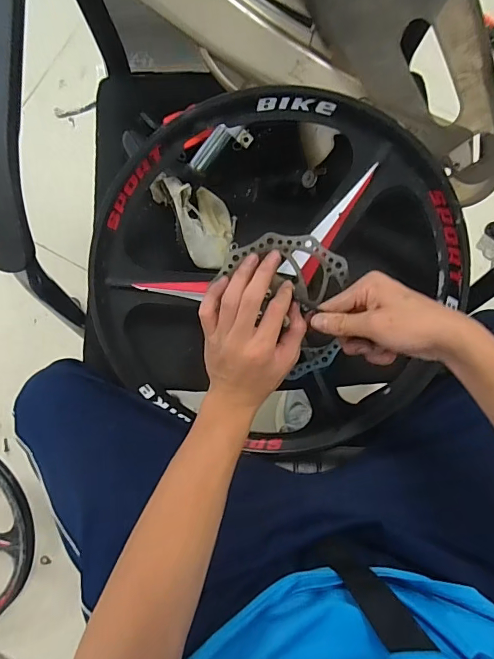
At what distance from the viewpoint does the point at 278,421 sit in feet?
2.925

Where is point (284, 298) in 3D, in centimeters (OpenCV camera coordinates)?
(3.5, -2.9, 39.3)

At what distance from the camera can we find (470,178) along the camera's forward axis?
1.576 ft

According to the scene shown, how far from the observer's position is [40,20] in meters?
1.004

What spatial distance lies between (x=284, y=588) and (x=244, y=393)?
0.200 m

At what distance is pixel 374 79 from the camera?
419 millimetres

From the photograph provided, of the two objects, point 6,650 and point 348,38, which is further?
point 6,650

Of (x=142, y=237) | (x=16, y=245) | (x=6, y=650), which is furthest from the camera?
(x=6, y=650)

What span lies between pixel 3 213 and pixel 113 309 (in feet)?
0.527

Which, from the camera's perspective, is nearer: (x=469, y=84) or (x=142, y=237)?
(x=469, y=84)

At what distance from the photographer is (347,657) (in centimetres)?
33.9

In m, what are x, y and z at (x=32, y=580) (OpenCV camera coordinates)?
(-0.463, 0.540, 0.907)

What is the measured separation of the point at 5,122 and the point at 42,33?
0.921 meters

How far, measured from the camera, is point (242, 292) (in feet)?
1.234

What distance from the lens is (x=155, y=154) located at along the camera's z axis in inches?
16.65

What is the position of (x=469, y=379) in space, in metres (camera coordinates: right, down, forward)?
(0.190, 0.043, 0.360)

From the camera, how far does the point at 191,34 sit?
0.431 metres

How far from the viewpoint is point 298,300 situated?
0.404 meters

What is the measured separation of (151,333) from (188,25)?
329 mm

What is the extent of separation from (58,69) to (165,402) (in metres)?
1.011

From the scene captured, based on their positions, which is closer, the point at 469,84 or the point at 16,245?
the point at 16,245

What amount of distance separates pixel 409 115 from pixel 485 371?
0.276m

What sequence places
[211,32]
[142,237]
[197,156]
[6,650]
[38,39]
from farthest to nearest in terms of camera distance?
[38,39] → [6,650] → [142,237] → [197,156] → [211,32]
